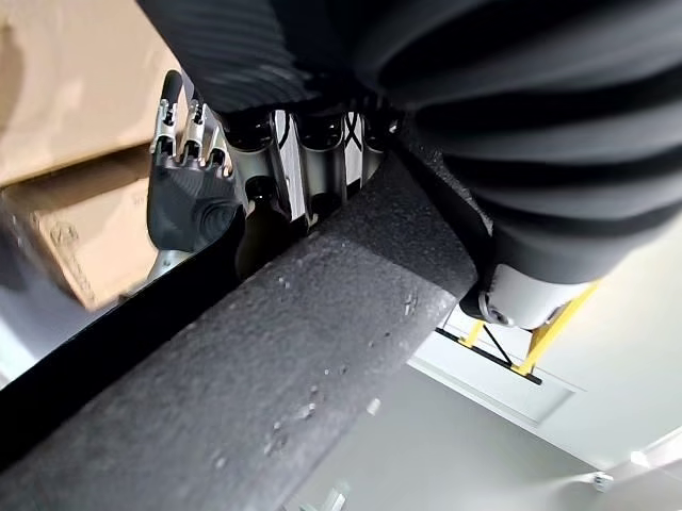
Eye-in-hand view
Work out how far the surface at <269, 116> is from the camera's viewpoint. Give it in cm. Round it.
10 cm.
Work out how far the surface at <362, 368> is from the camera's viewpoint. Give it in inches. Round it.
3 in.
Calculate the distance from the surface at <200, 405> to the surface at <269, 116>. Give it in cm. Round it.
8 cm.
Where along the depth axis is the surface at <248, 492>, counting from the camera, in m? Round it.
0.06 m.
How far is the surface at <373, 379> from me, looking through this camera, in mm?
76 mm.
